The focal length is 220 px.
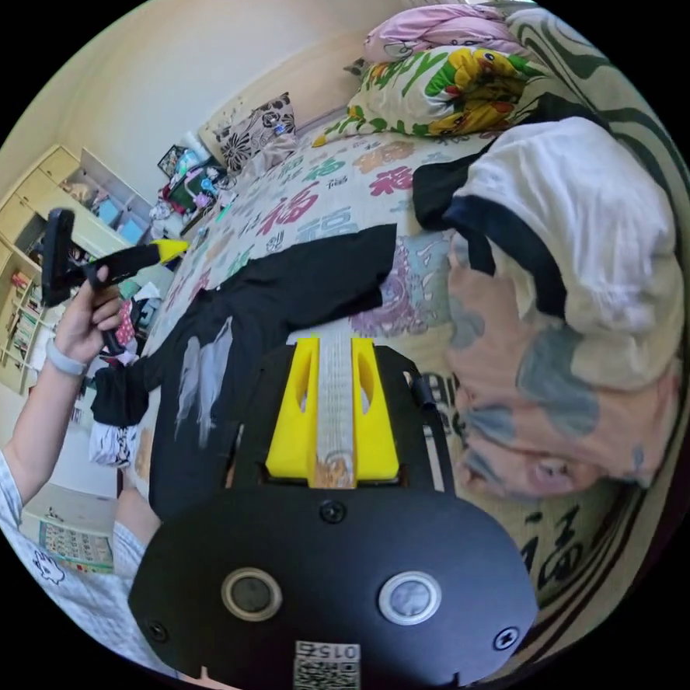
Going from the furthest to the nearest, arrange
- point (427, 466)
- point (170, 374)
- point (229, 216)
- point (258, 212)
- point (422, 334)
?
point (229, 216) > point (258, 212) > point (170, 374) > point (422, 334) > point (427, 466)

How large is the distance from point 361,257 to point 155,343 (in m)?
0.85

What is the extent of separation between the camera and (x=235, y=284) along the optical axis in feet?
1.42

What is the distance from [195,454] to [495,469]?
42.5cm

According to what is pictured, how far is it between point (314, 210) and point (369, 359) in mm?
457

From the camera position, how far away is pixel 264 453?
0.202ft

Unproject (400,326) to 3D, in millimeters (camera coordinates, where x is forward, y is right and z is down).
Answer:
(239, 62, -20)

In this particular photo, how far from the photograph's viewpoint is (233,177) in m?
1.14

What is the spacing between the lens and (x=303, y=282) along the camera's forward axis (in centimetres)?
33.5

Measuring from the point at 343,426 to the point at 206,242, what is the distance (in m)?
1.05

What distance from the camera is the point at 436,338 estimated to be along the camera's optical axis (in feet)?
0.71

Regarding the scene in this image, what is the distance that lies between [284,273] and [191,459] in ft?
1.24

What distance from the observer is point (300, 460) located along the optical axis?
0.200ft

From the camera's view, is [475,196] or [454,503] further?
[475,196]

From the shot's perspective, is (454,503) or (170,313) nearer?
(454,503)

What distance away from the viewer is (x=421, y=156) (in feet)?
1.23

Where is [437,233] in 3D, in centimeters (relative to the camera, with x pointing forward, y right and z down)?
(26.8, 13.0, -15.5)

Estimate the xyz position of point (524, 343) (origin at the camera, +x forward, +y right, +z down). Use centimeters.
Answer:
(12.0, 12.2, -0.1)

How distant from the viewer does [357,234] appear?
327mm

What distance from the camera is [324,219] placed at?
0.39 m

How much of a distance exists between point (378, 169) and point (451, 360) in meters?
0.48

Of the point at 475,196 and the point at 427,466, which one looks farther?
the point at 475,196

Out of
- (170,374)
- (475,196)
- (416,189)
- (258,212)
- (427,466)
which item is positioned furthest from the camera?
(258,212)
